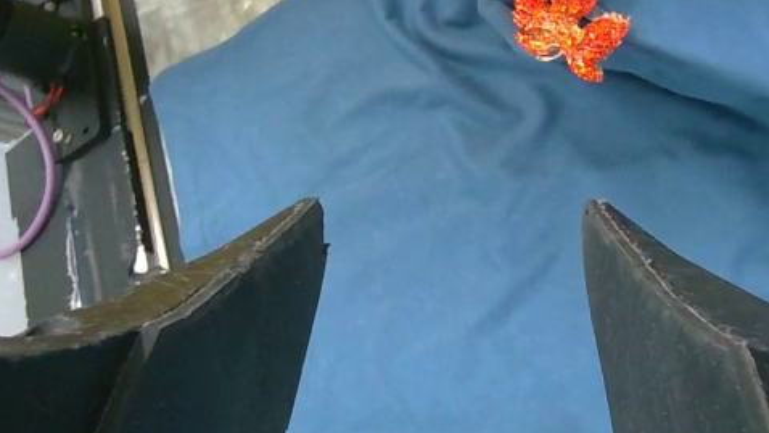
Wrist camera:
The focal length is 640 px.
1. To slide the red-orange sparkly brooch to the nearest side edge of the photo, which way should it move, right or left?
Right
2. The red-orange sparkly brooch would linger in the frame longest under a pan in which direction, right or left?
Right
